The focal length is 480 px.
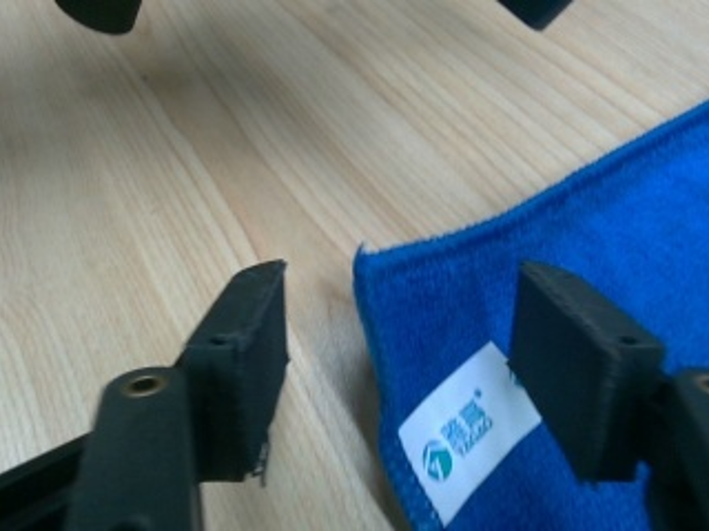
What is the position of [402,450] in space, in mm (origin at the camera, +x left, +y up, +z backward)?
(-10, -40, -104)

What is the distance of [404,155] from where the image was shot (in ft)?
0.518

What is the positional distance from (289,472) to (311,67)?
14.3 cm

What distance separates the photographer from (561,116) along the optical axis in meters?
0.166

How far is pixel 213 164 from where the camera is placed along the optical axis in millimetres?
158

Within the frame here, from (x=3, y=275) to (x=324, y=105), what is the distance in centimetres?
11.3

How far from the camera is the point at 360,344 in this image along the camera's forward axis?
0.123 m

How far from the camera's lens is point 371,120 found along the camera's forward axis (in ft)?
0.547

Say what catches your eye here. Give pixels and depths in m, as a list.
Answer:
- white label (468, 430): 0.107 m

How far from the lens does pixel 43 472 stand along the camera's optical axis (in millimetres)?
61

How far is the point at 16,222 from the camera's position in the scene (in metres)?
0.148

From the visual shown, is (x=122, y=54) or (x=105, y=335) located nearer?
(x=105, y=335)

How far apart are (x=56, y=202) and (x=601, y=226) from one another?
16.7 centimetres

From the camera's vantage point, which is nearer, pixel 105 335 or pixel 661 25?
pixel 105 335

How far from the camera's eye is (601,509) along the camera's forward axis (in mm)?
100

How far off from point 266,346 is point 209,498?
0.160 feet

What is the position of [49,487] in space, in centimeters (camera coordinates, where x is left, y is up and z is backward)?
(3.9, -2.8, -6.1)

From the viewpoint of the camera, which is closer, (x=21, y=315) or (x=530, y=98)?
(x=21, y=315)
